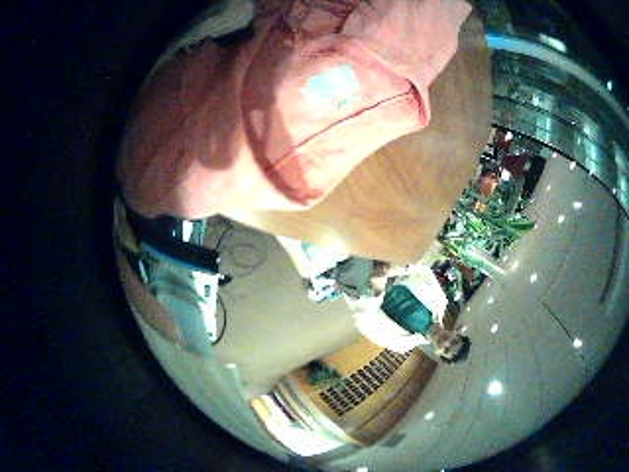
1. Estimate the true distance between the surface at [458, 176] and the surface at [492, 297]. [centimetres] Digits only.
721.8
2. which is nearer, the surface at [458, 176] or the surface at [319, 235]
surface at [319, 235]
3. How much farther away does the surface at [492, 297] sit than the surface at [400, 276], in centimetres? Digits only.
366.8
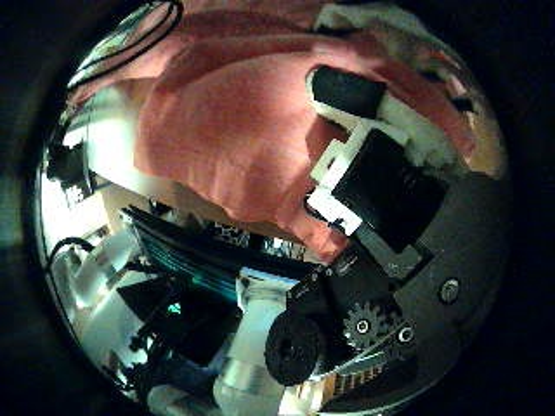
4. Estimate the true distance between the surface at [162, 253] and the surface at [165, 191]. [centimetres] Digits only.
28.3
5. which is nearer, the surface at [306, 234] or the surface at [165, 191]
surface at [306, 234]
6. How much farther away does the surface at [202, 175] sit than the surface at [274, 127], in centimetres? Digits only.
2.2
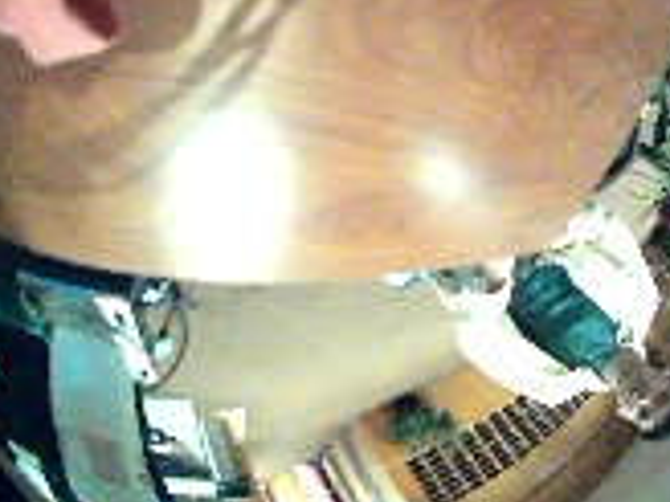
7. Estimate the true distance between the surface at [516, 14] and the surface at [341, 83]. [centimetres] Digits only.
10.3
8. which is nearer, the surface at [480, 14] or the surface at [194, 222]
surface at [480, 14]
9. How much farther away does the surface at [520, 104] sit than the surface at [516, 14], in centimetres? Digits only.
4.9
